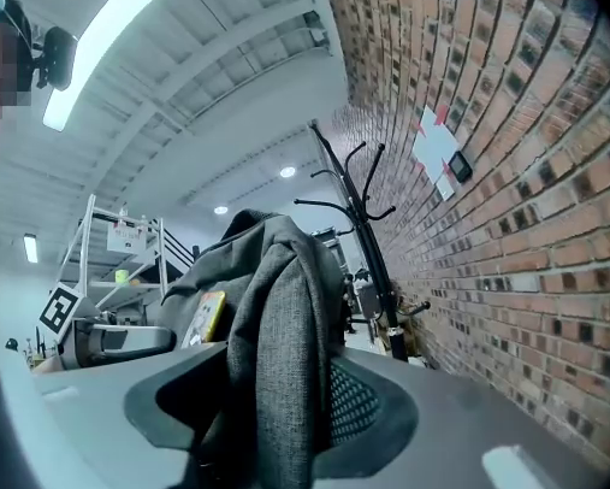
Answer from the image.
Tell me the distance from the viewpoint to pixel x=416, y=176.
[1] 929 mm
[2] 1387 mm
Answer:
1
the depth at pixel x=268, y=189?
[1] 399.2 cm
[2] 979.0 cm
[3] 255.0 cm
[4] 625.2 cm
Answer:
4
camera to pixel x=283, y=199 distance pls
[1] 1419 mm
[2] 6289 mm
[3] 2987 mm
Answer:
2
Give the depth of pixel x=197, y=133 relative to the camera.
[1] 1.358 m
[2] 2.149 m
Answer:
1
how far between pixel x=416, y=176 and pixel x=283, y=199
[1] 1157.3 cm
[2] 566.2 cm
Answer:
2
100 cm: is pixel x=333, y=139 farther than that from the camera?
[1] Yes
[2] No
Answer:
1
